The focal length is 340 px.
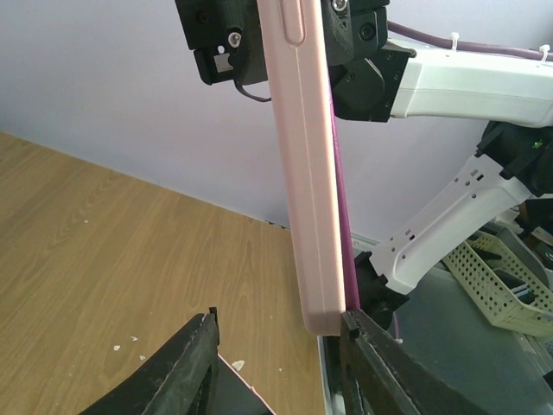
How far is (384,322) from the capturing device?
45.8 cm

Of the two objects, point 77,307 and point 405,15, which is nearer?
point 77,307

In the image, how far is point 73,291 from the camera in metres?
0.42

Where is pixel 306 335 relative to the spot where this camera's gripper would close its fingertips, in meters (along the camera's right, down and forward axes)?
(0.047, 0.157, 0.427)

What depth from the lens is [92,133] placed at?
26.24 inches

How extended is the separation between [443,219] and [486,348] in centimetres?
44.0

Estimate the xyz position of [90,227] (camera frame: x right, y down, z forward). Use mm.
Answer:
(-285, 26, 519)

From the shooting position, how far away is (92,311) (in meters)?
0.41

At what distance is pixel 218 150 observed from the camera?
2.256ft

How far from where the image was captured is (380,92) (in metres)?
0.25

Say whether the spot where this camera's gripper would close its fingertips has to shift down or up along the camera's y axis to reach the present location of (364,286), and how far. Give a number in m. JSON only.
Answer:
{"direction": "down", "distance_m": 0.066}

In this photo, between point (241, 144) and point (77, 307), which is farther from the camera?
point (241, 144)

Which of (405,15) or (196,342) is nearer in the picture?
(196,342)

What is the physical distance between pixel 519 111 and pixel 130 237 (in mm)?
526

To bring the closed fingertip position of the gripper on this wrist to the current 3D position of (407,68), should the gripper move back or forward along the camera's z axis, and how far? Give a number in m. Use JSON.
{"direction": "forward", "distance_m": 0.166}

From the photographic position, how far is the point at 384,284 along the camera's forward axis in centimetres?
43.5

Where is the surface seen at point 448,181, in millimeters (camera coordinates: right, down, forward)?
(377, -65, 731)

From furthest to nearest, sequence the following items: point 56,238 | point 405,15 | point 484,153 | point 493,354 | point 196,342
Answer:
point 493,354, point 405,15, point 56,238, point 484,153, point 196,342

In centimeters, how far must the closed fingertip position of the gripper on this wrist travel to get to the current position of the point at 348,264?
3.0

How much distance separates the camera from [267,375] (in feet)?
1.45

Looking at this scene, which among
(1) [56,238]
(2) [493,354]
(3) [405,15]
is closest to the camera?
(1) [56,238]

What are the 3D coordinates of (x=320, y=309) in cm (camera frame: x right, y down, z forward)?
(1.3, 2.8, 9.5)

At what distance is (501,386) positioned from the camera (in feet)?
1.98

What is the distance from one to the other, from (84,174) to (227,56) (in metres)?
0.54

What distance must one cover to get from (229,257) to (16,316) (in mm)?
304

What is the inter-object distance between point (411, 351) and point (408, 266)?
0.24 meters

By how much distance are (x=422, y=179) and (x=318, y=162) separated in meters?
0.72
